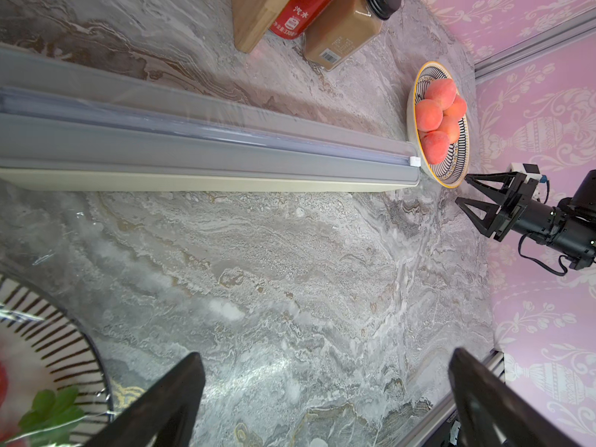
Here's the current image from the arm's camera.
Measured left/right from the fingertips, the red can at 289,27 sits four centimetres left.
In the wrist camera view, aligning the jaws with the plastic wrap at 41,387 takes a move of sixteen centimetres left and five centimetres down.
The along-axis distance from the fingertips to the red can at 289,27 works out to twenty-four centimetres.
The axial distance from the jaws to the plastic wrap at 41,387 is two centimetres.
